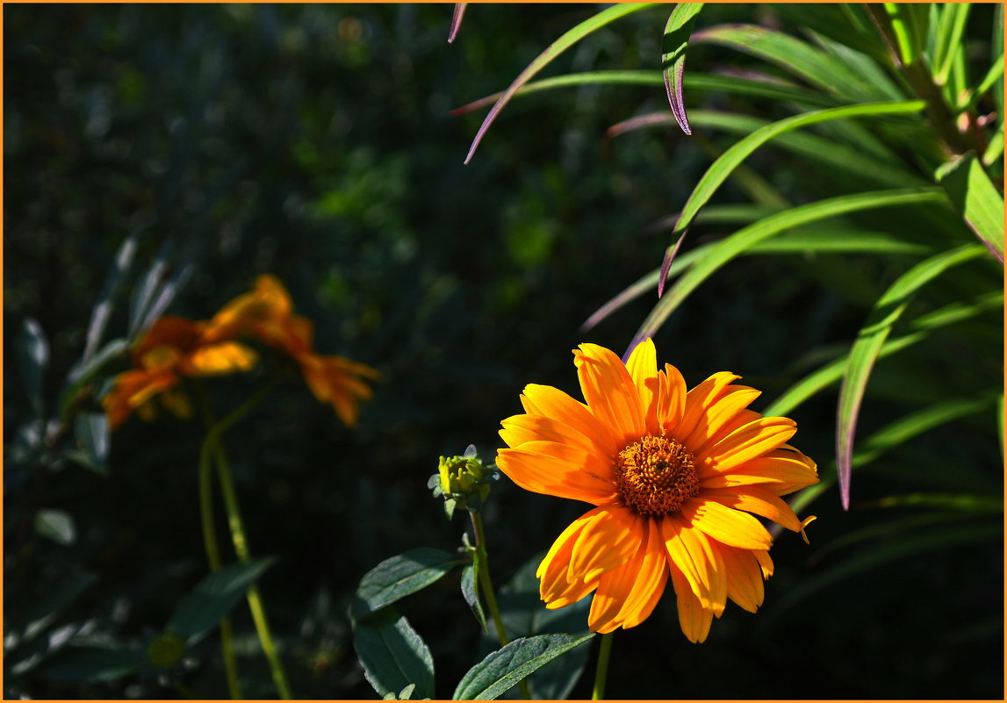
Next: overall length of the flower petal at [558, 471]. (Unit: centimeters) 2.4 centimetres
need width of the flower center disc at [656, 476]
(Unit: centimeters) 1.7 centimetres
Looking at the slender stem at [217, 561], how wide is it? (Unit: centimeters) 0.3 centimetres
Not the length, the width: how wide is the flower petal at [558, 471]? (Unit: centimeters) 1.0 centimetres
